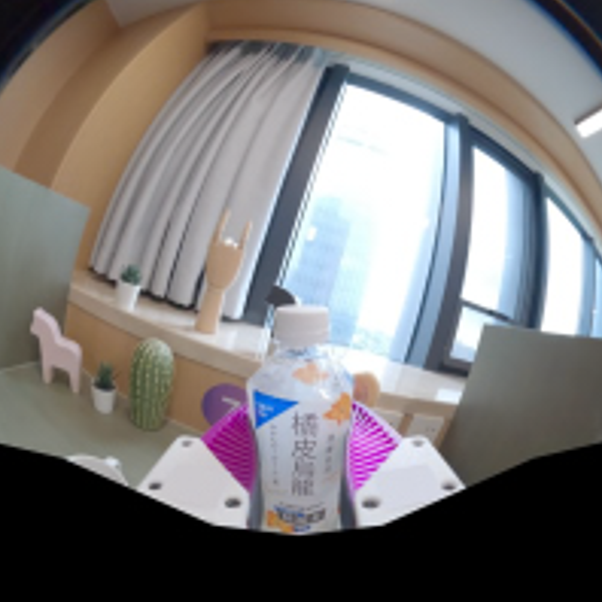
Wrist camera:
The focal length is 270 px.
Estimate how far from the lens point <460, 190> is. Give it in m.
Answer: ~1.047 m.
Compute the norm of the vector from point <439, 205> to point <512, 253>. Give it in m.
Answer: ~0.586 m.
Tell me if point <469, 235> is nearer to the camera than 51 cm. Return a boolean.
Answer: False
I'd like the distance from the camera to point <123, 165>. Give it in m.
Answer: ~0.782 m.
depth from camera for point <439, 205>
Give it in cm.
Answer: ~118.3 cm.
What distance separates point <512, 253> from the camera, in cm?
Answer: ~118.4 cm.
